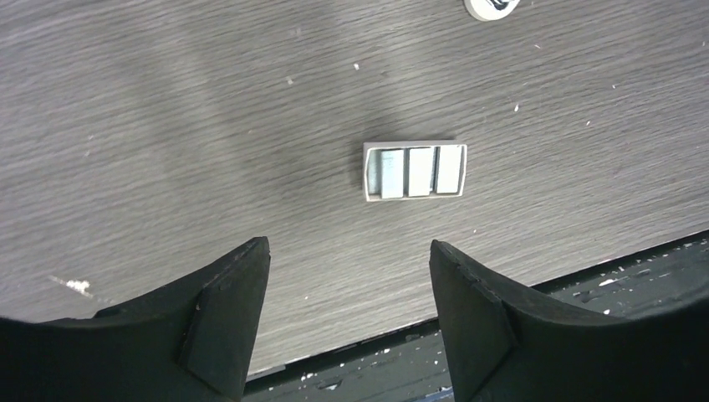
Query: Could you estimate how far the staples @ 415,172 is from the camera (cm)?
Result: 19.5 cm
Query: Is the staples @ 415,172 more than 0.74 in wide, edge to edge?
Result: Yes
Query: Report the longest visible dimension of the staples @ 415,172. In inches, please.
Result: 2.2 in
